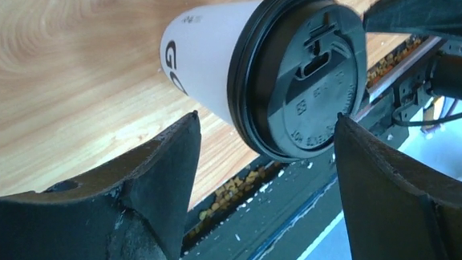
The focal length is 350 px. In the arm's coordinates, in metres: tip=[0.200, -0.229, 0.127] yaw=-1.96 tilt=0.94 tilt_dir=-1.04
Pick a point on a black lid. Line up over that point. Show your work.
Black lid: at (297, 61)
Where the gripper would land: (262, 119)
Offset right in the image ≈ 0.016 m
Offset up in the image ≈ 0.025 m
Image right, in the arm's axes = (cos(yaw), sin(yaw)) = (cos(-1.96), sin(-1.96)) = (-0.379, -0.925)
Image up, in the arm's axes = (-sin(yaw), cos(yaw)) = (0.925, -0.379)
Move = offset right × image right + offset up × image up = 0.016 × (-0.379, -0.925) + 0.025 × (0.925, -0.379) = (0.017, -0.024) m
Goal = tip + move = (0.200, -0.229) + (0.017, -0.024) = (0.217, -0.253) m
Length of the move = √(0.017² + (-0.024)²) = 0.029 m
Lined up before the move (within 0.02 m)? 0.029 ≥ 0.02, so no
